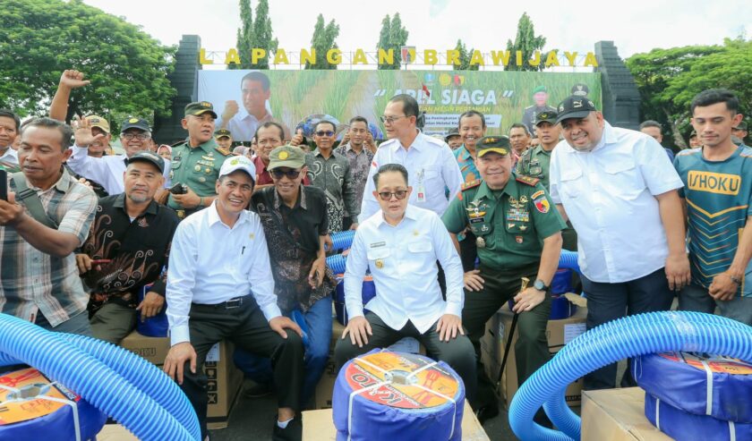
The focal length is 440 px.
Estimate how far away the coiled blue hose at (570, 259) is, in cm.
364.1
